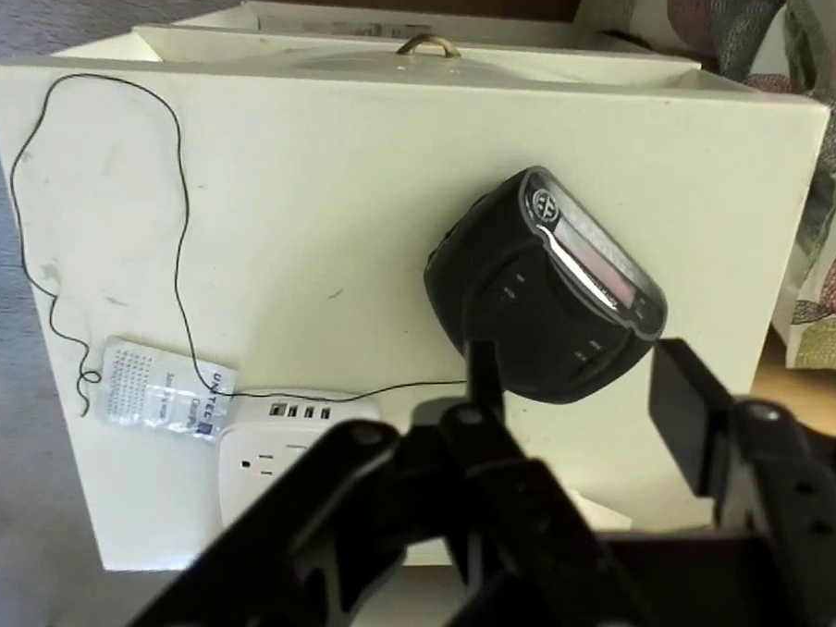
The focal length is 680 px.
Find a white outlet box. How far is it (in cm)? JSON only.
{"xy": [267, 450], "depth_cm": 41.2}
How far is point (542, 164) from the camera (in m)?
0.386
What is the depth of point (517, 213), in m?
0.355
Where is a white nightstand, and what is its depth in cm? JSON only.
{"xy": [324, 182], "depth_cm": 38.2}
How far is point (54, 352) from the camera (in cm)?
41.8
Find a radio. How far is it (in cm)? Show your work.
Location: (546, 304)
Endpoints: (462, 217), (616, 378)
Size in the image = √((616 - 462)² + (378 - 217)²) = 223 px
Real size ≈ 13.2 cm
Distance from the camera = focal length × real size / size in the image = 680 × 13.2 / 223 = 40.3 cm
